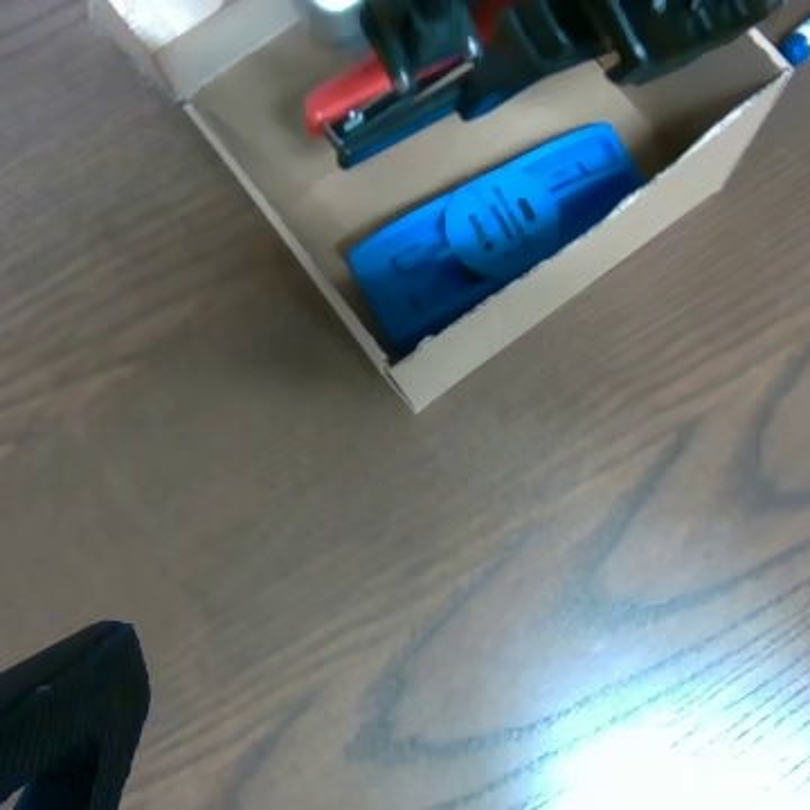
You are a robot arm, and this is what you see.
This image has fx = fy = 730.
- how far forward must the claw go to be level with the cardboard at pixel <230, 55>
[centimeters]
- 36.4 centimetres ahead.
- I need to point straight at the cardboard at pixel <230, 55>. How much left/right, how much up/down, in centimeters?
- Go 13.1 centimetres left and 7.0 centimetres up.
